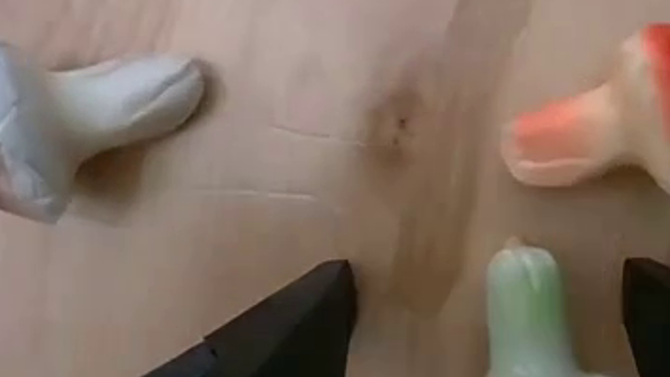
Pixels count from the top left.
The surface at (50, 4) has a depth from the camera of 111 mm.
The surface at (627, 143) has a depth from the camera of 86 mm.
The surface at (362, 107) has a depth from the camera of 106 mm.
The surface at (659, 213) has a depth from the camera of 101 mm.
The surface at (358, 281) has a depth from the camera of 109 mm.
The surface at (99, 362) has a depth from the camera of 116 mm.
The surface at (358, 281) and the surface at (165, 114) sit about 42 mm from each other.
